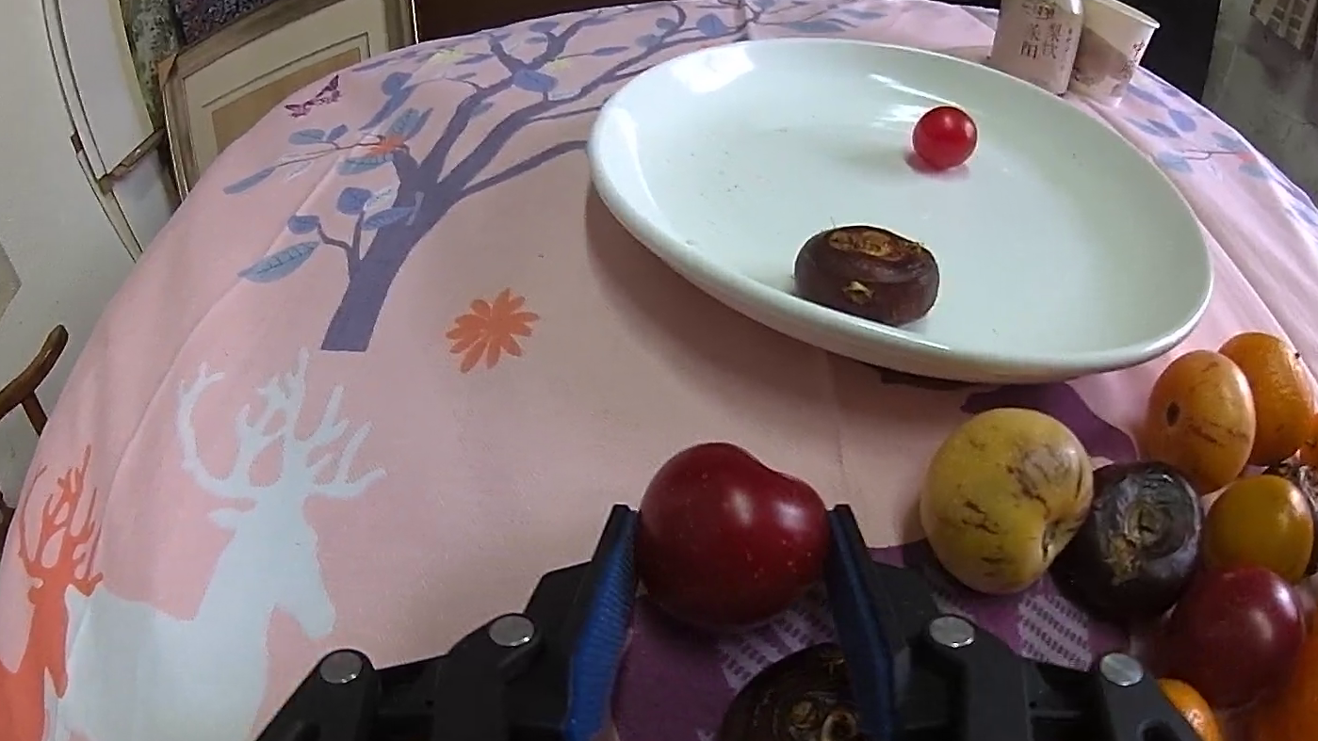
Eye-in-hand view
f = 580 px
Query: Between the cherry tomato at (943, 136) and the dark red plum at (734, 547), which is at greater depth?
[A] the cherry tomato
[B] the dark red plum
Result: [A]
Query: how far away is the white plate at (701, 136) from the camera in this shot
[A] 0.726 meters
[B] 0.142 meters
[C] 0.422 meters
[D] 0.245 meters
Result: [D]
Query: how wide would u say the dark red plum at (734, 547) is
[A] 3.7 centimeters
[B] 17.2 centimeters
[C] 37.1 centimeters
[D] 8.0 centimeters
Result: [A]
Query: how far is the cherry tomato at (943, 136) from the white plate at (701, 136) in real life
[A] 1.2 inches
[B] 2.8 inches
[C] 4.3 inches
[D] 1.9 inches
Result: [C]
